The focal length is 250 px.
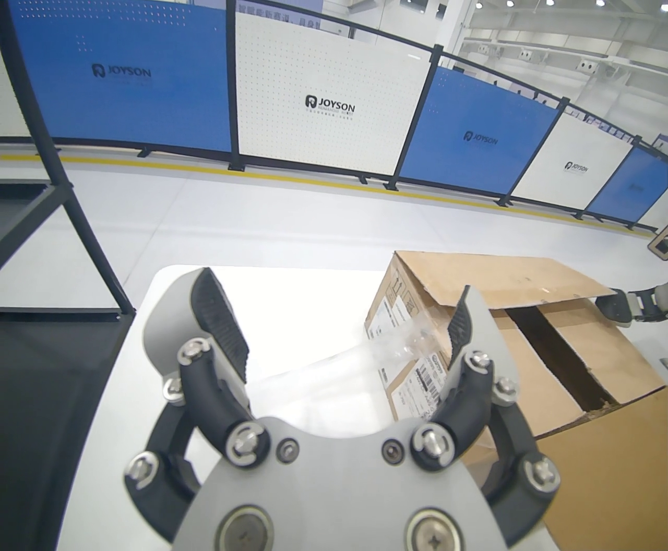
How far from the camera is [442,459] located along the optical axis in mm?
54

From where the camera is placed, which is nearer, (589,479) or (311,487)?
(311,487)

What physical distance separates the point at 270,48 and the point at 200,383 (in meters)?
2.309

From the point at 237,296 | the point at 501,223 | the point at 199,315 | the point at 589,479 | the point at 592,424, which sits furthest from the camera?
the point at 501,223

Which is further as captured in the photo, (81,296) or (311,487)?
(81,296)

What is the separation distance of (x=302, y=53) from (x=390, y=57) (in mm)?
669

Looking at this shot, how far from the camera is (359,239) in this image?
180.8 centimetres

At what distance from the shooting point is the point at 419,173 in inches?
101.67

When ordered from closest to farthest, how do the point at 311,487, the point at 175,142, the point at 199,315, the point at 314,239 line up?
the point at 311,487, the point at 199,315, the point at 314,239, the point at 175,142

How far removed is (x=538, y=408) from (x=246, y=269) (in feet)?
1.524

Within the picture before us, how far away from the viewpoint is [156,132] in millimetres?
1861

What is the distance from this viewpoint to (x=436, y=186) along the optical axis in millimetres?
2744

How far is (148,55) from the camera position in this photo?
151.3 cm

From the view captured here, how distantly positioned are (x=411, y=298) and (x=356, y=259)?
133.2 cm

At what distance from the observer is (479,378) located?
7.8 centimetres

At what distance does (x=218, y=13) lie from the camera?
1.447m

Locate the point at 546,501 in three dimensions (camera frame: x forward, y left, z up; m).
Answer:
(0.052, -0.048, -0.053)

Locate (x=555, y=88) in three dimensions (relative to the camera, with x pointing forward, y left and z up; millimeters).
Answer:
(4065, -3847, 3351)

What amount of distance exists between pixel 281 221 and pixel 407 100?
4.935ft

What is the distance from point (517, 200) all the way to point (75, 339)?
12.816 ft

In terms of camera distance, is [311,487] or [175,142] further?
[175,142]

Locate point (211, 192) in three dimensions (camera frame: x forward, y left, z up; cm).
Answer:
(182.7, 96.2, 62.2)

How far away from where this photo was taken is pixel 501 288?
0.306 m
